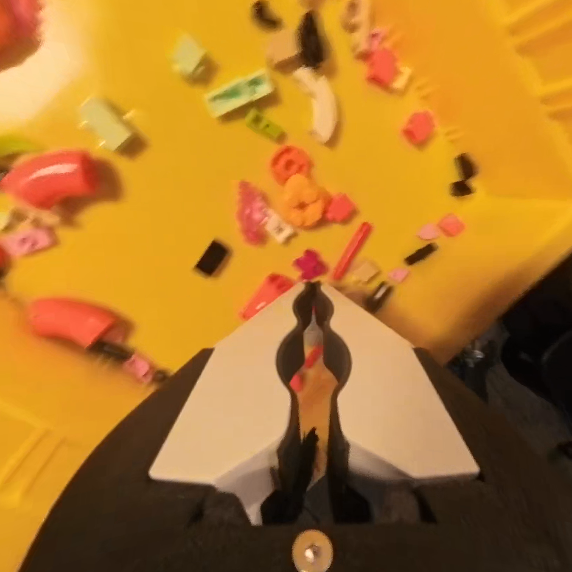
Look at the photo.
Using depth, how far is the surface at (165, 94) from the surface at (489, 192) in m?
0.148 m.
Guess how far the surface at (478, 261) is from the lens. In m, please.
0.145 m.
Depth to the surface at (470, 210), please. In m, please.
0.168 m.
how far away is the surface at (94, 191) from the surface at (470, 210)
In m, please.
0.169 m.
